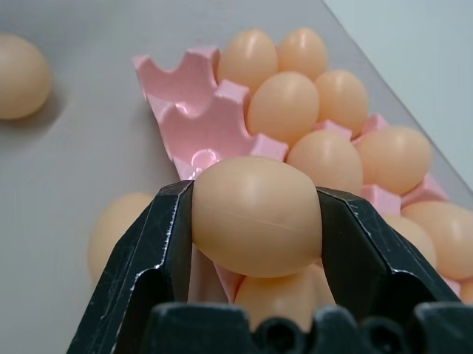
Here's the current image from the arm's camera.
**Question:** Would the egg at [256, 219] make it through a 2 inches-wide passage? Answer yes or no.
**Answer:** yes

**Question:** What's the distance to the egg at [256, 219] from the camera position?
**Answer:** 8.2 centimetres

